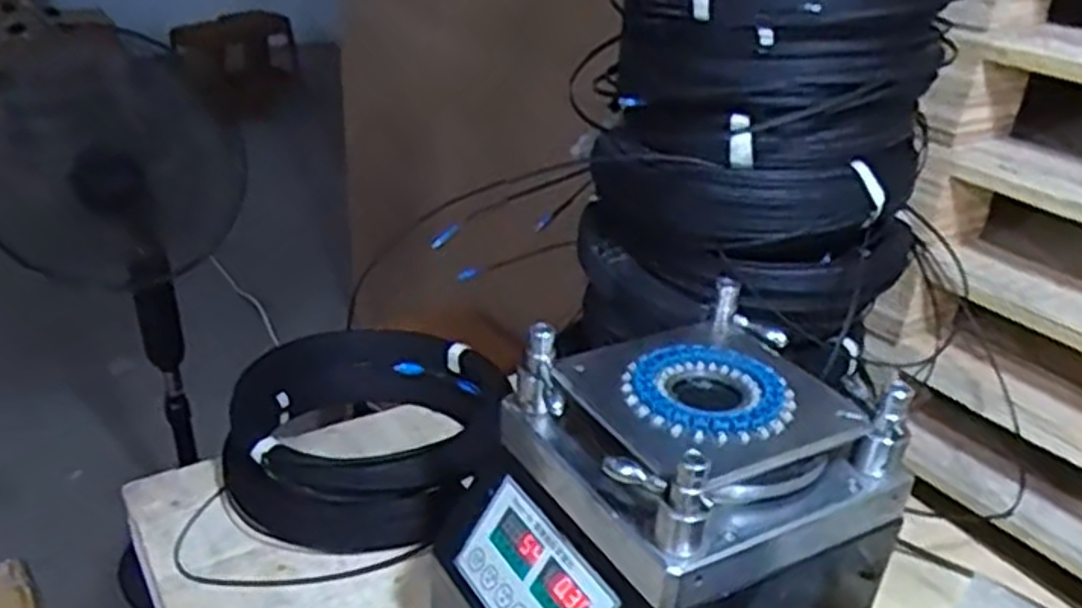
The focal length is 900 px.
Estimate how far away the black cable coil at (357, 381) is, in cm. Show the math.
Opposite edges: (224, 441), (498, 441)
Actual size ≈ 29.8 cm
Size in the image = 498 − 224 = 274 px
Distance from the camera = focal length × actual size / size in the image = 900 × 29.8 / 274 = 97.9 cm
